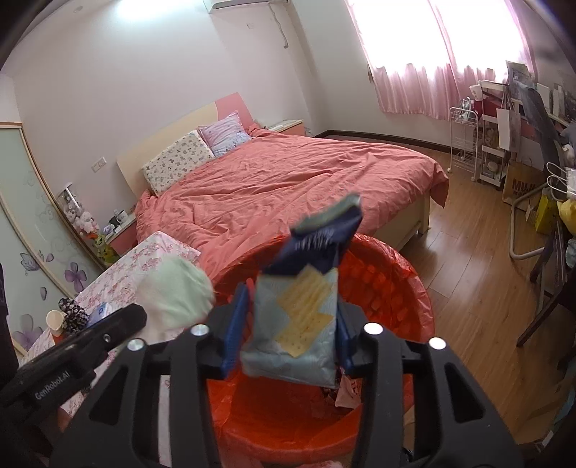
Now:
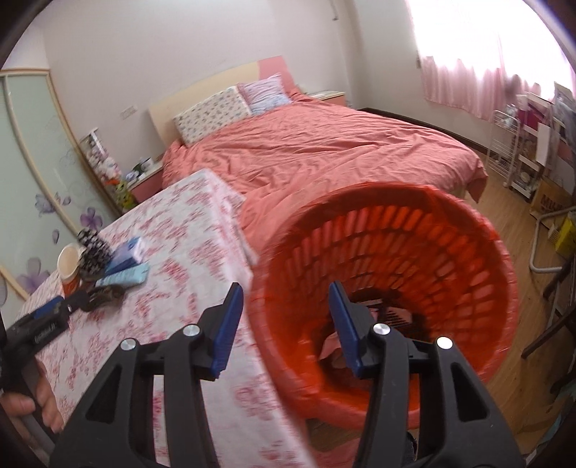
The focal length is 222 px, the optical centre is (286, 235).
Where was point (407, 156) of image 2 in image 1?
[359, 179]
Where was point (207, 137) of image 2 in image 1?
[174, 184]
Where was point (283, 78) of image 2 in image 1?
[241, 115]
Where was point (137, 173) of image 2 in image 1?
[113, 226]
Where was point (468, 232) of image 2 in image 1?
[384, 270]
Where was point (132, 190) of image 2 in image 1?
[110, 243]
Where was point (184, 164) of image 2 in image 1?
[154, 215]
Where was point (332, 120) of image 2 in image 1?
[288, 153]
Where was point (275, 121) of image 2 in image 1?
[236, 161]
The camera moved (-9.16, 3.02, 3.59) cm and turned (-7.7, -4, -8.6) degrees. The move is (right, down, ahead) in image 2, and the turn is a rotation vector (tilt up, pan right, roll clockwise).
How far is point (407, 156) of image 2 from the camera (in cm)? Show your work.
Match in image 1: (359, 179)
Lens distortion: too large to triangulate
Depth by eye ≈ 72.9 cm
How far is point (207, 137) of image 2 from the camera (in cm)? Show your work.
Match in image 1: (174, 184)
Lens distortion: too large to triangulate
Depth by eye ≈ 171.0 cm
